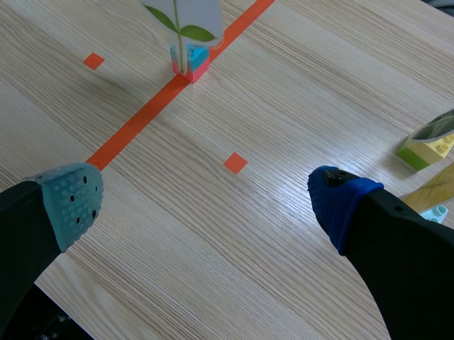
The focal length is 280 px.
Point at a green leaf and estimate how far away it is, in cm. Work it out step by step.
Position in the image: (193, 32)
Endpoints: (182, 28), (213, 39)
Size in pixels = √((213 - 182)² + (39 - 28)²) = 33 px
Physical size ≈ 3.1 cm
Depth = focal length × physical size / size in pixels = 280 × 3.1 / 33 = 26.3 cm
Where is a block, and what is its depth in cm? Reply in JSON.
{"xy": [437, 214], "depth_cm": 28.4}
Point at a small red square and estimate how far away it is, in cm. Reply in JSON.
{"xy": [235, 163], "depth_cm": 31.6}
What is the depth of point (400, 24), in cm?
42.6
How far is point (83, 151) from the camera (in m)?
0.302
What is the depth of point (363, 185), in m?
0.087
